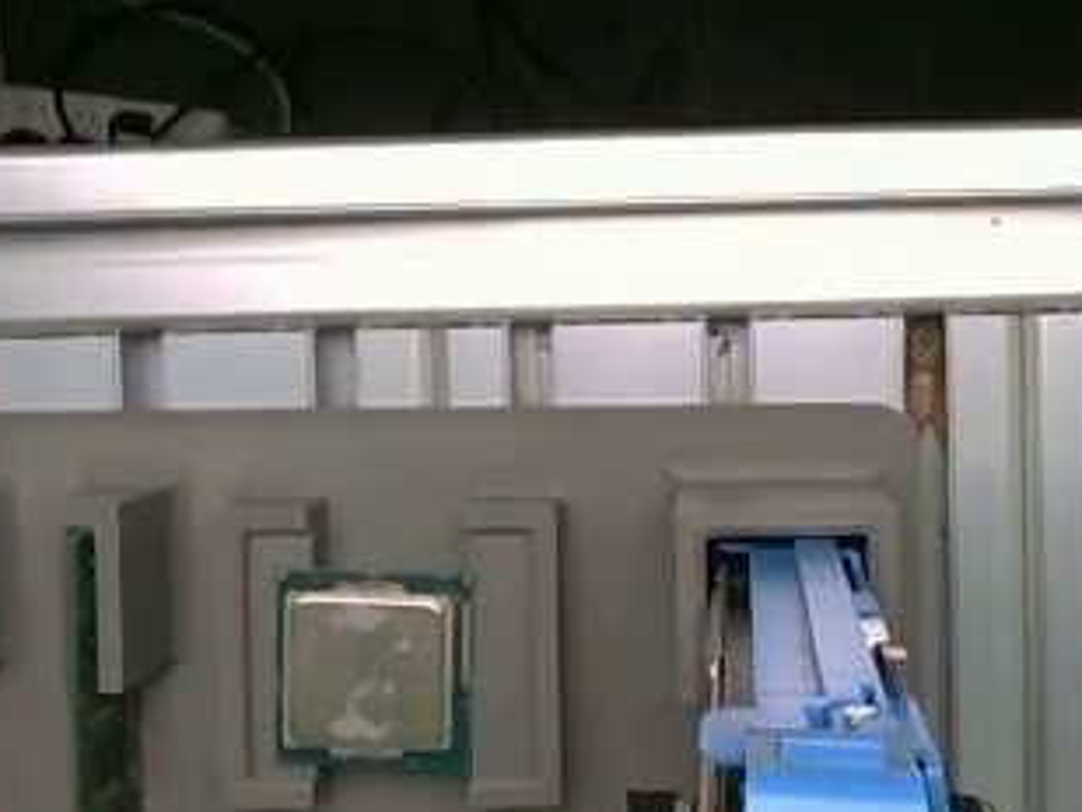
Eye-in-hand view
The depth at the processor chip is 10.4 inches.
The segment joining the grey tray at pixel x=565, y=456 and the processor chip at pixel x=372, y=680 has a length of 2.2 inches.
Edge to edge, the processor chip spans 1.4 inches.
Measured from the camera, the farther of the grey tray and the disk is the grey tray.
